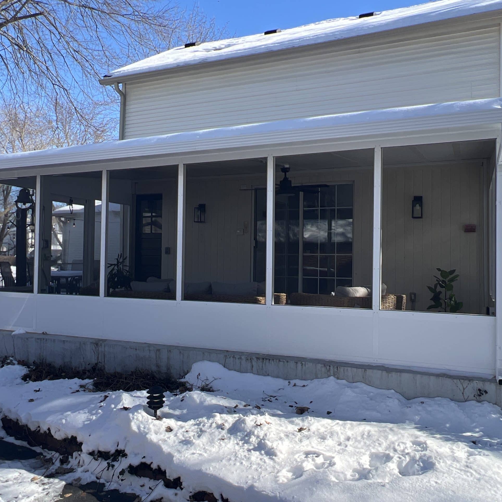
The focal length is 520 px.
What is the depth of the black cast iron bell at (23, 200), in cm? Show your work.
Opposite edges: (24, 188), (24, 209)
Actual size ≈ 31.5 cm
Size in pixels = 209 − 188 = 21 px
Depth = focal length × actual size / size in pixels = 520 × 31.5 / 21 = 780.0 cm
